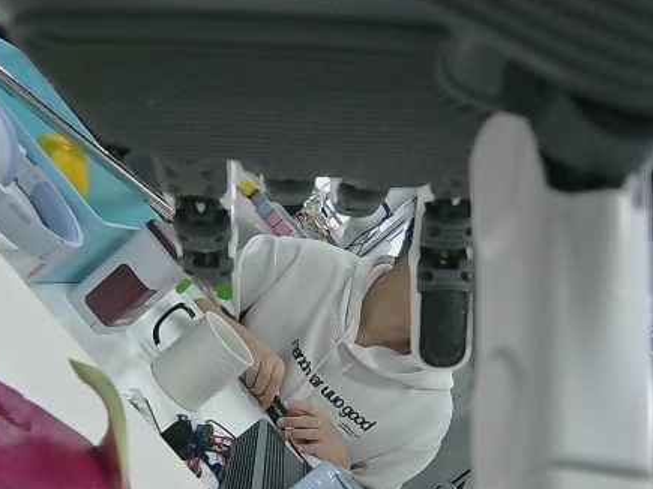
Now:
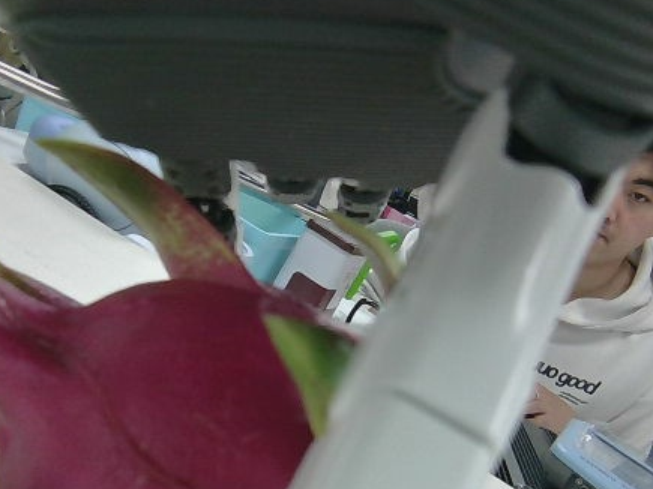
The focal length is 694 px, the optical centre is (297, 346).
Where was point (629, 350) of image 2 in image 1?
[406, 401]
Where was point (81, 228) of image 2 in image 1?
out of view
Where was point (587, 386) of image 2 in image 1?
[364, 423]
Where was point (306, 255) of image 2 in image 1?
[138, 251]
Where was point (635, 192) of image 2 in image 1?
hidden
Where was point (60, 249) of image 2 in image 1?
out of view
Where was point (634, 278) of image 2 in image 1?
hidden
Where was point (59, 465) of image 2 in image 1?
out of view
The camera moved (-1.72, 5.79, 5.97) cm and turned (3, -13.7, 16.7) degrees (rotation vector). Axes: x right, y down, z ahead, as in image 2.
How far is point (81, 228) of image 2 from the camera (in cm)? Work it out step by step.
Match in image 1: out of view, so can't triangulate
Depth ≈ 45.0 cm
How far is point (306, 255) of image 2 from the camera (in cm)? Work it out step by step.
Match in image 1: (138, 251)
Lens distortion: small
Without the rotation = (138, 251) rotated by (-3, 13.7, -16.7) degrees = (290, 314)
Parallax in y = 314 − 255 = 59 px
Pixels from centre = 314 − 346 = -32 px
Depth = (focal length × move down − pixels from centre × move ahead) / parallax = (694 × 5.79 − (-32) × 5.97) / 59 = (4018.26 − (-191.04)) / 59 = 4209.3 / 59 = 71.3 cm
